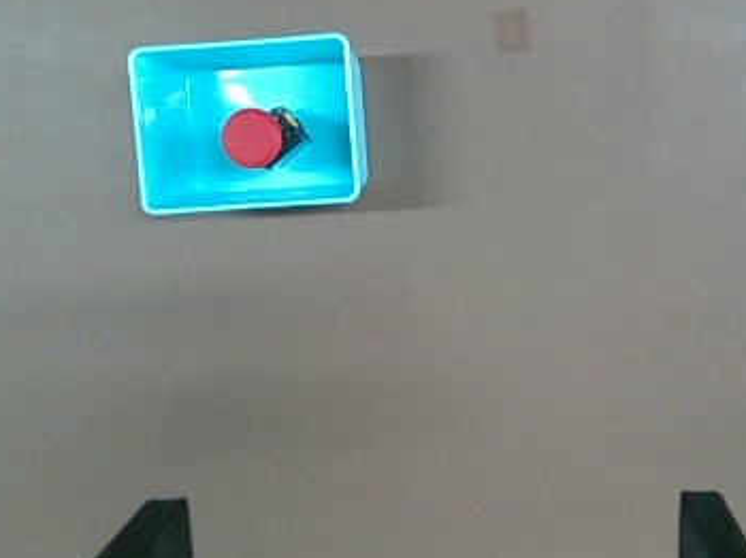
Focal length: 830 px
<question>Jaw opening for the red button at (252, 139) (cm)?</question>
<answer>My estimate is 3.8 cm.</answer>
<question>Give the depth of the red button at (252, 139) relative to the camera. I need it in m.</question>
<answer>0.523 m from the camera.</answer>
